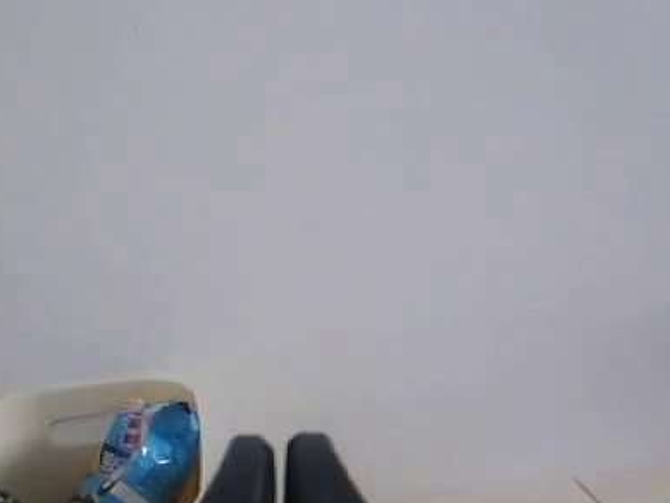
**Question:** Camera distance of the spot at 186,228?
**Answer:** 699 millimetres

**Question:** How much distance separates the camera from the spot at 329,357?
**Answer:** 750 millimetres

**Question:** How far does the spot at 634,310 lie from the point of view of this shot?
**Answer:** 791 millimetres

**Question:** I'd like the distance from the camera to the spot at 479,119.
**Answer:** 719 millimetres

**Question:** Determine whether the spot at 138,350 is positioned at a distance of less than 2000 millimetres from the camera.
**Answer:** yep

